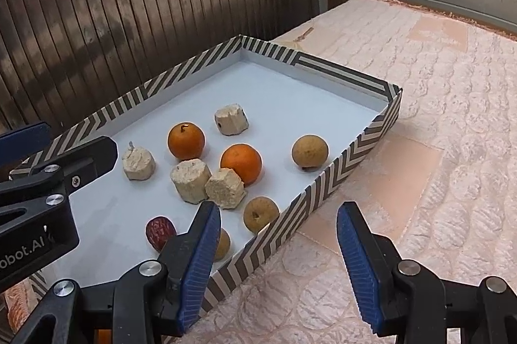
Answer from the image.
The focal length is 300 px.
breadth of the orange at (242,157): 3.1 cm
